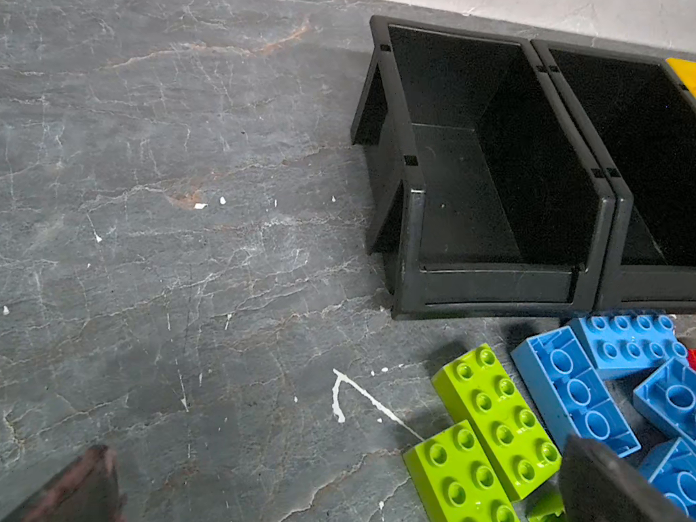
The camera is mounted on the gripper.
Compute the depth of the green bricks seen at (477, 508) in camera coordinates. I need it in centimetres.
Roughly 21.2 cm.
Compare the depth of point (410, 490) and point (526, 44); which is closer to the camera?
Point (410, 490).
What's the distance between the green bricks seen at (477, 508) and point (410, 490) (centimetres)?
Roughly 3.2 cm.
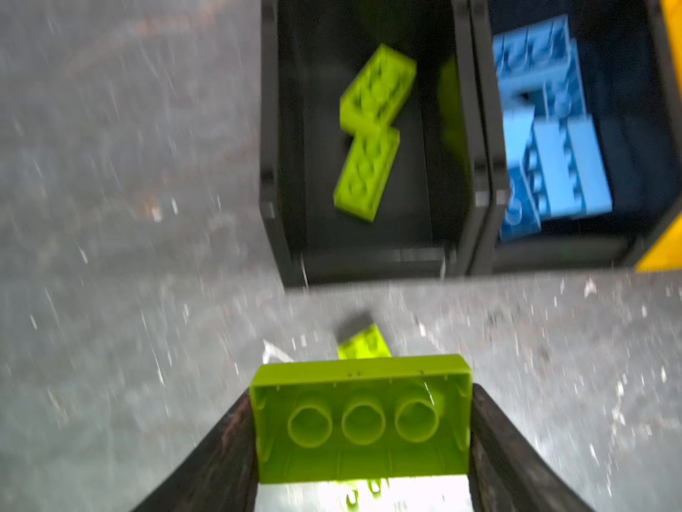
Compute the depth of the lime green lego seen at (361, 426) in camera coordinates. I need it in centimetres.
Roughly 8.4 cm.
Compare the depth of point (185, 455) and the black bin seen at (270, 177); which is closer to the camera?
The black bin seen at (270, 177).
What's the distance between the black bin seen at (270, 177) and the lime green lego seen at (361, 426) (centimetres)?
Roughly 11.5 cm.
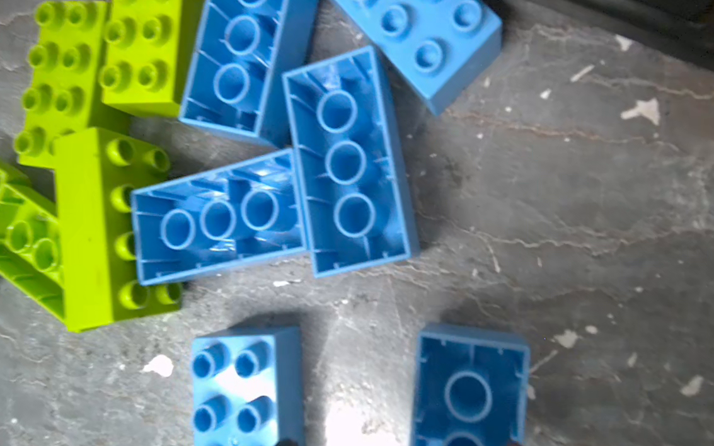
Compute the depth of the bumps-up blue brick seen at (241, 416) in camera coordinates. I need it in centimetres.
Roughly 14.1 cm.
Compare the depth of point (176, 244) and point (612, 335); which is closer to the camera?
Point (612, 335).
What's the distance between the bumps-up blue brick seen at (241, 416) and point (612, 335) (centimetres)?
Roughly 12.1 cm.
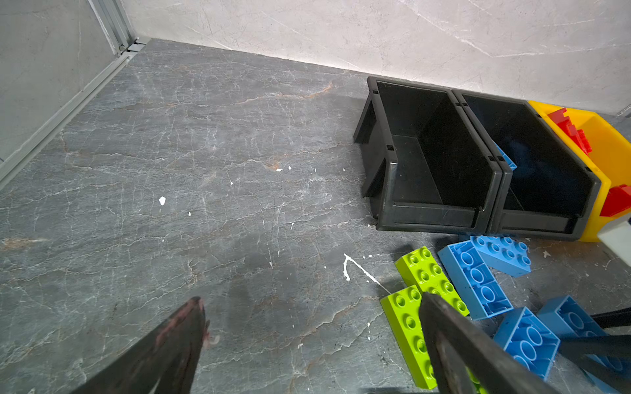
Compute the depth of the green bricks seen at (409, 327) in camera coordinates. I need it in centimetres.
Roughly 18.1 cm.
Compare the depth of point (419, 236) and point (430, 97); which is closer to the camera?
Point (419, 236).
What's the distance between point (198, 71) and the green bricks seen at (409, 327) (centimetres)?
Roughly 44.8 cm.
